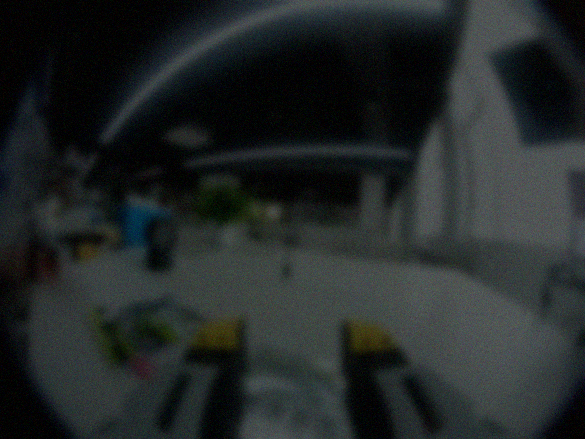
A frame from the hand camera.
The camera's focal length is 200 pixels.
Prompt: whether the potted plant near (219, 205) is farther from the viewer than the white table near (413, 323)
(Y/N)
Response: Y

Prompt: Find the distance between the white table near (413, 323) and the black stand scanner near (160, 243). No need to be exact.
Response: Around 0.6 m.

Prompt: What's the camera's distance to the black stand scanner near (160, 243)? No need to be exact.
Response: 0.4 m, roughly.

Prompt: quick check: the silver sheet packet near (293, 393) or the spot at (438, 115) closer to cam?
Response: Going with the silver sheet packet near (293, 393).

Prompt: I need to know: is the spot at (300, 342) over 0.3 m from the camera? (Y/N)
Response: N

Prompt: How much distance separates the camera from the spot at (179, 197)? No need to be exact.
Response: 5.2 m from the camera.

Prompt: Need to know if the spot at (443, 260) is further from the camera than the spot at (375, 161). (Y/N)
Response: N

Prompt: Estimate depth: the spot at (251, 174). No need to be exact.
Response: 5.6 m.

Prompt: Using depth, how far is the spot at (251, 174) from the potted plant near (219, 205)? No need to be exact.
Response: Around 4.9 m.

